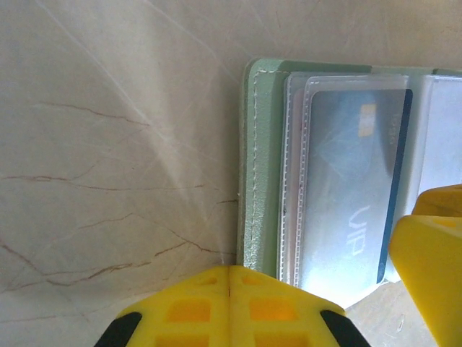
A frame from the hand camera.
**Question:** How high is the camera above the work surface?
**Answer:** 0.074 meters.

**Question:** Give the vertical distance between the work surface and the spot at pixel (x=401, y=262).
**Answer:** 0.034 meters.

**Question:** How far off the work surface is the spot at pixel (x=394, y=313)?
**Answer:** 0.000 meters.

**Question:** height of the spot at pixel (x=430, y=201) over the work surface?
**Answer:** 0.023 meters.

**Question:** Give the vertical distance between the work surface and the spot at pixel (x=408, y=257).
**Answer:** 0.036 meters.

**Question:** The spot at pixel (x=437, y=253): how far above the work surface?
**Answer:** 0.044 meters.

